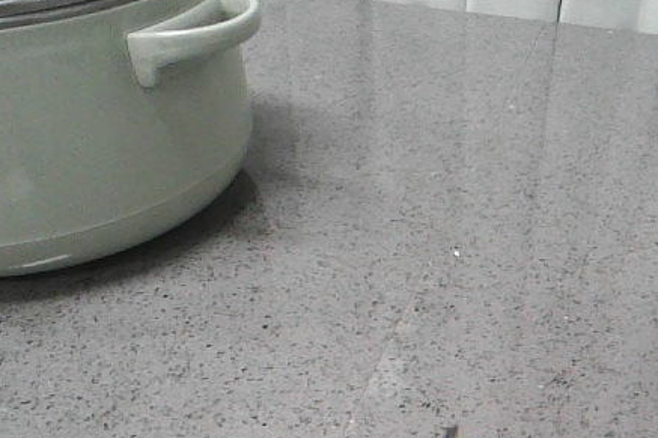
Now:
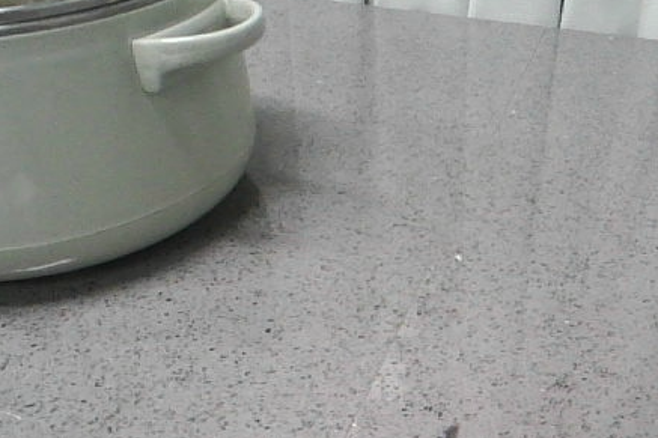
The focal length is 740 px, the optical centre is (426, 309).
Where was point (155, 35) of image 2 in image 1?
[151, 28]
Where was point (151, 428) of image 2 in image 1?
[147, 424]
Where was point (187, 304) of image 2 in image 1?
[184, 300]
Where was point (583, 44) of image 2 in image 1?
[582, 38]
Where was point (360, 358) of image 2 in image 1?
[358, 355]
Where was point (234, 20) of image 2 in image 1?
[230, 13]
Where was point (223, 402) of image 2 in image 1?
[220, 399]
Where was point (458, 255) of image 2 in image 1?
[456, 250]
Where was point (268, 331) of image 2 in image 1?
[266, 328]
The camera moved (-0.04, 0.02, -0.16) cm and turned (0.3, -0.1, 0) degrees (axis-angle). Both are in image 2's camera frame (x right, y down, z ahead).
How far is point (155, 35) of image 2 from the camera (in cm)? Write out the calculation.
In image 1: (151, 28)
Lens distortion: small
With the camera's turn undone = (151, 28) rotated by (-0.3, 0.1, 0) degrees = (153, 33)
Parallax in x = 153 - 155 = -2 px, too small to triangulate
Estimated depth ≈ 33.6 cm
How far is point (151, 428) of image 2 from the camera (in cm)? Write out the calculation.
In image 1: (147, 424)
Lens distortion: small
With the camera's turn undone = (147, 424) rotated by (-0.3, 0.1, 0) degrees = (148, 428)
Parallax in x = 148 - 151 = -3 px, too small to triangulate
Estimated depth ≈ 31.5 cm
